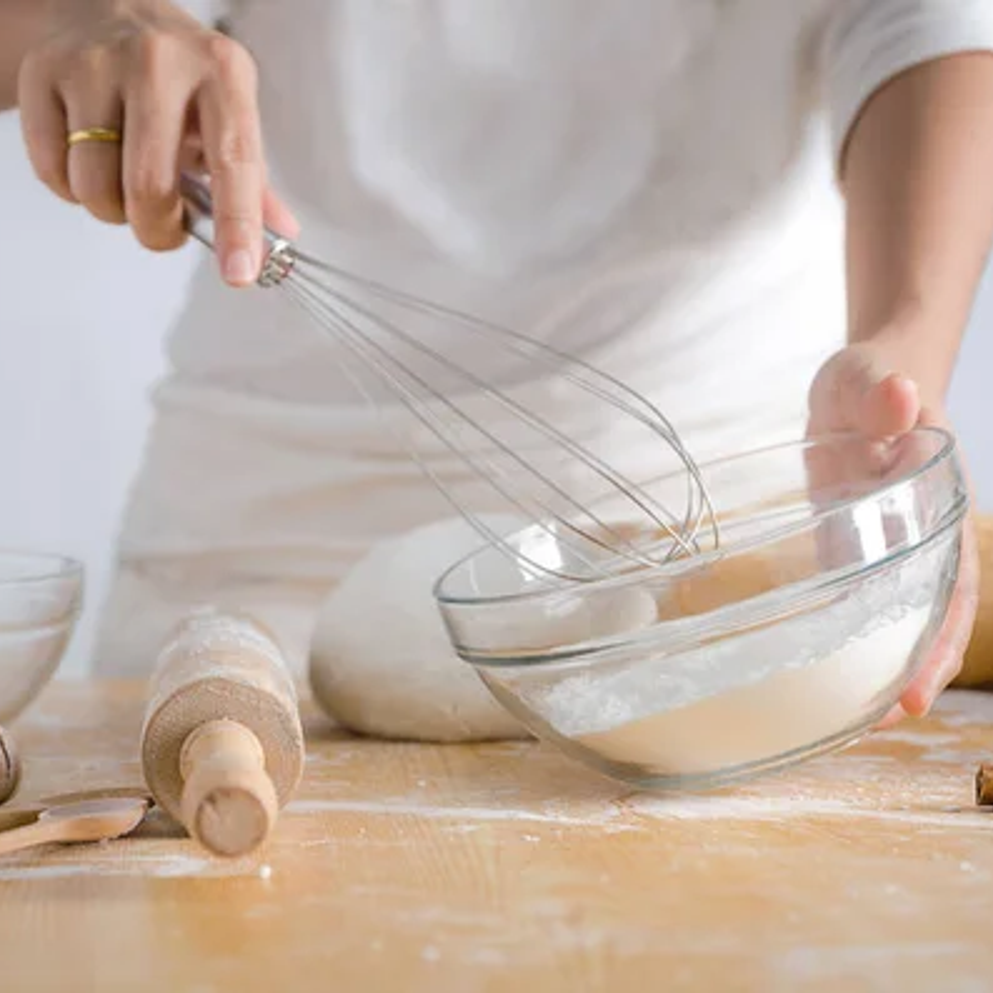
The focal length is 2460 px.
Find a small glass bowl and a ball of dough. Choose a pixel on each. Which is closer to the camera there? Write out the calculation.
Small glass bowl: at (726, 614), depth ≈ 90.3 cm
Ball of dough: at (403, 646), depth ≈ 109.9 cm
Compare the depths: 90.3 < 109.9
Closer to the camera: small glass bowl
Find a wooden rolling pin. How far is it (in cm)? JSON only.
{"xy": [223, 734], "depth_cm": 87.6}
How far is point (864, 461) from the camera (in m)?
1.04
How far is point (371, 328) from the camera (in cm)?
137.5
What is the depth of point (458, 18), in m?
1.37
